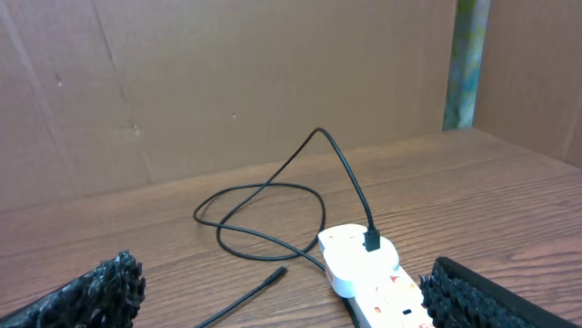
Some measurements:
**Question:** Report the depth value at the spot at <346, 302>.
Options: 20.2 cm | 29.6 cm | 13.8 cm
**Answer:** 29.6 cm

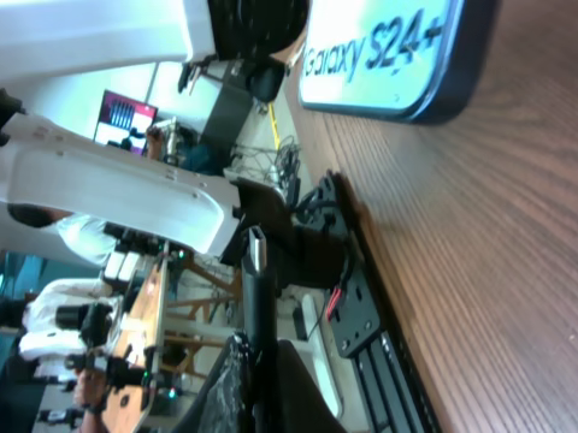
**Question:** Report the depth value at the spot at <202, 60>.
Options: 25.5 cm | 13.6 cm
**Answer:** 25.5 cm

